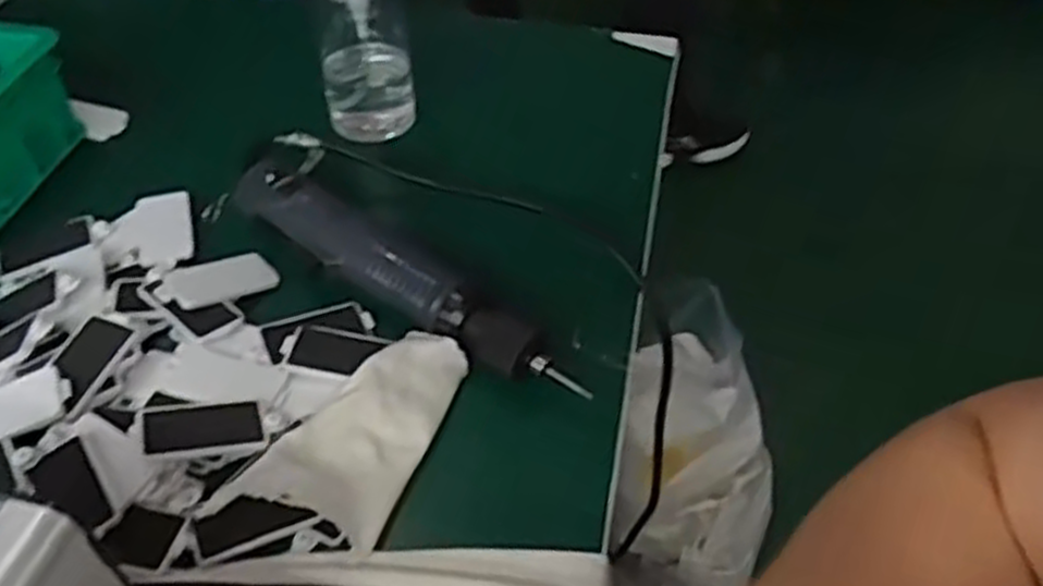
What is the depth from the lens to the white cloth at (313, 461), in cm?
44.7
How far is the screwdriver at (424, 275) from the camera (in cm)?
51.3
